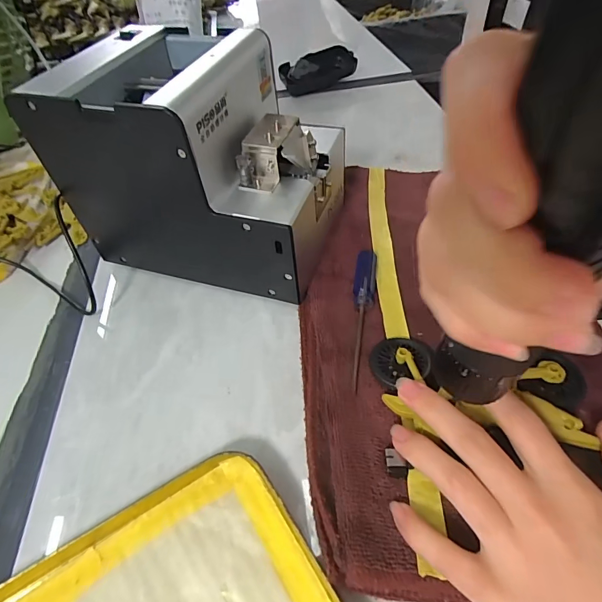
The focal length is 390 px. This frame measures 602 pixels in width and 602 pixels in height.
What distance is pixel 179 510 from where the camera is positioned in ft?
0.67

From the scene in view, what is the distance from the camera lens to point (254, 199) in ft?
0.86

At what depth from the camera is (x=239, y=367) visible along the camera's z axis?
26.9cm

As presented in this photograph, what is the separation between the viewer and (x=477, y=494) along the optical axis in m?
0.17

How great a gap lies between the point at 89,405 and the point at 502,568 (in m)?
0.24

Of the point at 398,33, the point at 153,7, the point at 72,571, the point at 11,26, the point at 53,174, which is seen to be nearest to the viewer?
the point at 72,571

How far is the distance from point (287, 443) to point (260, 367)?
56mm

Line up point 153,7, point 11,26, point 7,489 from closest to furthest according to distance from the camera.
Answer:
point 7,489 → point 153,7 → point 11,26

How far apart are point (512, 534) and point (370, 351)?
0.12m

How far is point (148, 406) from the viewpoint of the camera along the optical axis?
25.3cm

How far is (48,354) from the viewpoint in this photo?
288 millimetres

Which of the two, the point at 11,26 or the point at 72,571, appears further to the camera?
the point at 11,26

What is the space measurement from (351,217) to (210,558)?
0.886 ft

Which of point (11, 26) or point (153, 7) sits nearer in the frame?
point (153, 7)

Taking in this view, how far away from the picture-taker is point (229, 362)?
0.27m

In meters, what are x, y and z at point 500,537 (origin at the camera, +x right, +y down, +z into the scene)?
(0.085, 0.100, 0.166)

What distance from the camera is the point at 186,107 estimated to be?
0.703 feet

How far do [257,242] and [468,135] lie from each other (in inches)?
7.17

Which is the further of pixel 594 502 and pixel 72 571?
pixel 72 571

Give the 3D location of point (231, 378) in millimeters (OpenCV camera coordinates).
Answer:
(-47, 52, 264)

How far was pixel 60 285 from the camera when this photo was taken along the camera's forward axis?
0.33m

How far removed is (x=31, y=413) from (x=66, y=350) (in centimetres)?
5.0

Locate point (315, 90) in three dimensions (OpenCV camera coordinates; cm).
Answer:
(2.0, -29.6, 55.1)
